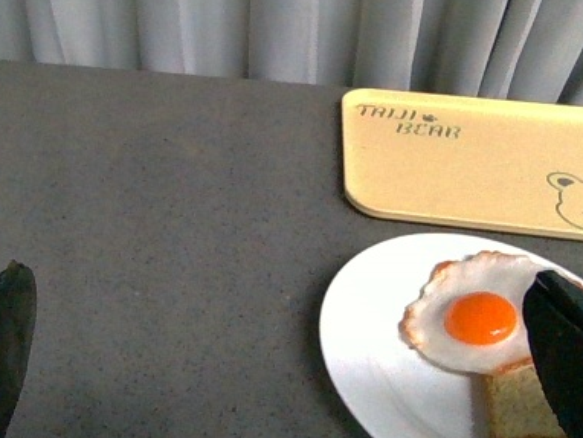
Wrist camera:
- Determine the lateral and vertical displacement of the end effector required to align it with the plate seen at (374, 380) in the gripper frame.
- 0.082m right and 0.222m down should do it.
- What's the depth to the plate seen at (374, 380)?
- About 0.356m.
